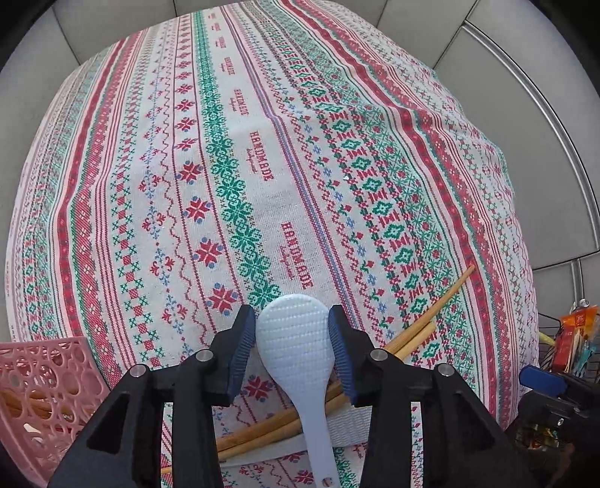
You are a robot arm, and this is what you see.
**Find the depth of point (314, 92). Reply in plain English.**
The image puts point (314, 92) at a depth of 170mm.

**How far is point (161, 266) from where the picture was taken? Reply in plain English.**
The image puts point (161, 266) at a depth of 126mm.

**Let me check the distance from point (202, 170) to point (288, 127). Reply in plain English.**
Straight-line distance, point (202, 170) to point (288, 127): 69mm.

